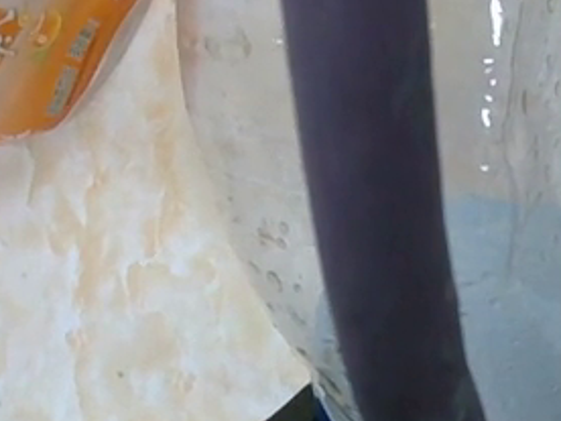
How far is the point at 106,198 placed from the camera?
36.1 centimetres

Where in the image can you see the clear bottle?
[551,169]

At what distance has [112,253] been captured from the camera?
0.36 m

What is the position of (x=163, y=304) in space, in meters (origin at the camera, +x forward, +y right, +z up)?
(0.344, -0.041, -0.035)

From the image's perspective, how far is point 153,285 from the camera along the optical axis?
347mm

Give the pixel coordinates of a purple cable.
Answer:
(368, 112)

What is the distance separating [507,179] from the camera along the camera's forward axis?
0.08 m

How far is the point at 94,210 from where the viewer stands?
363mm

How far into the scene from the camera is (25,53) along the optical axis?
1.073ft

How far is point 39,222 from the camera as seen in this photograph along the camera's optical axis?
0.37 m

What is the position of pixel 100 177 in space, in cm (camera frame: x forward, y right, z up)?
(36.3, -6.6, 1.2)

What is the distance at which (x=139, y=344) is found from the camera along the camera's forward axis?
34.8 centimetres
